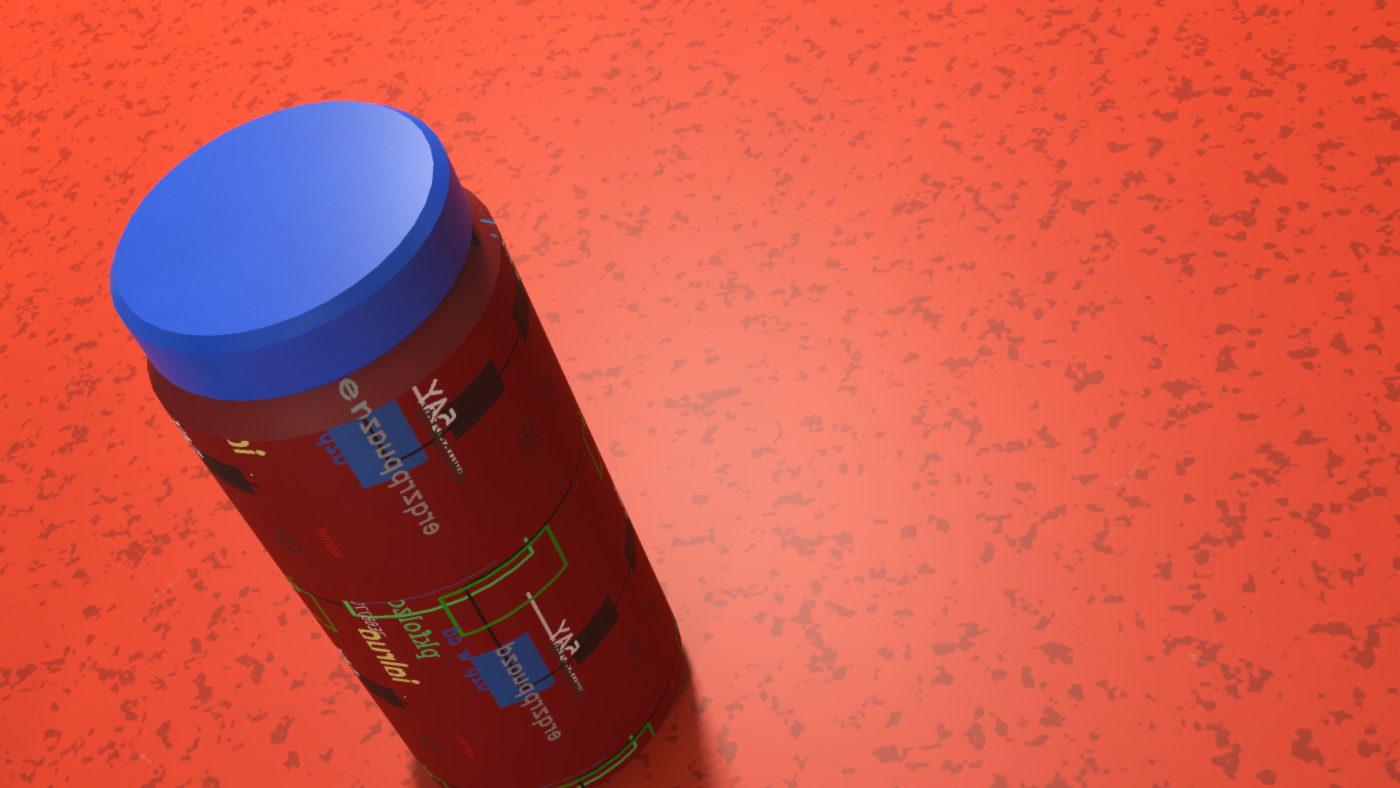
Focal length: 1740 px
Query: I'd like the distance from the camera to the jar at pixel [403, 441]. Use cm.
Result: 28.3
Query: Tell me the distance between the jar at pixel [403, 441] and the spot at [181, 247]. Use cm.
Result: 4.8
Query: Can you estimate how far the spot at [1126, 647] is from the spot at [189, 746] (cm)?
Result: 21.3
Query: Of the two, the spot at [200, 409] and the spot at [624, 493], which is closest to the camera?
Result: spot at [200, 409]
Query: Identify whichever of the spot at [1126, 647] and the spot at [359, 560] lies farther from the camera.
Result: spot at [1126, 647]
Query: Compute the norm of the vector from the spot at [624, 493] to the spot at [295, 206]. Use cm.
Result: 15.7
